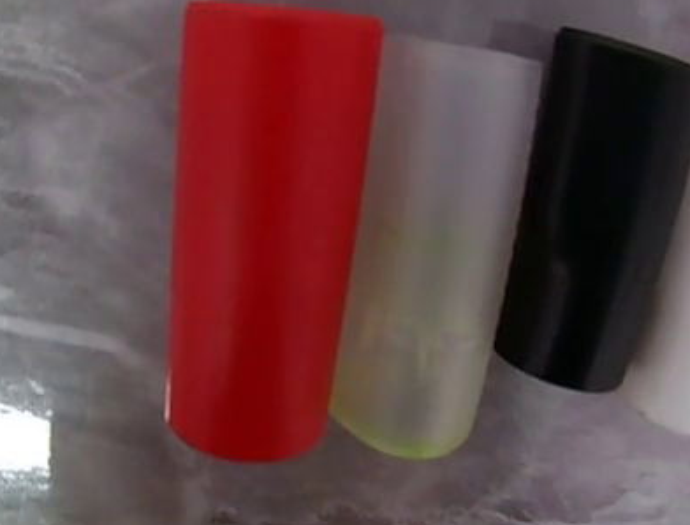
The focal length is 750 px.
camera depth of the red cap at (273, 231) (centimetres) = 5.8
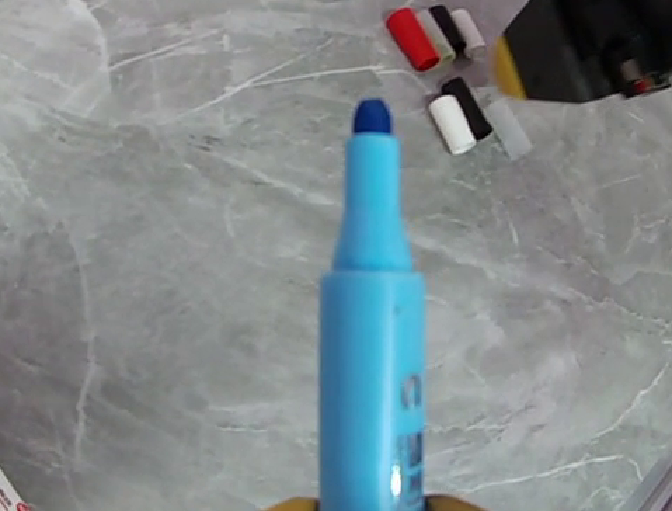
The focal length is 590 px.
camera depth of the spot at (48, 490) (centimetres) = 18.5
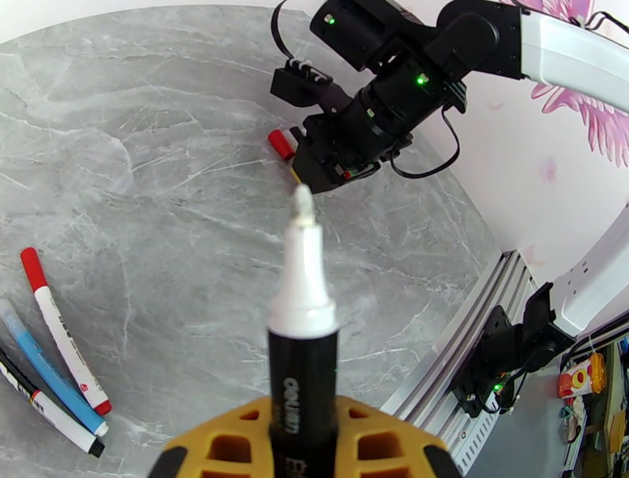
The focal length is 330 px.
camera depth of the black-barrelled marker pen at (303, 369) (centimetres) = 5.9
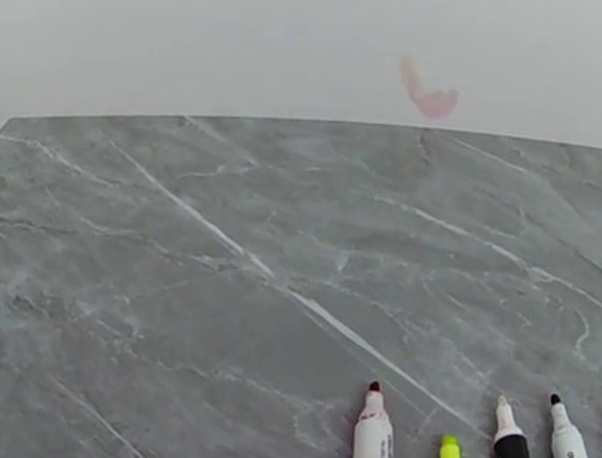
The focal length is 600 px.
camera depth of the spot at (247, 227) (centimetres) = 35.1
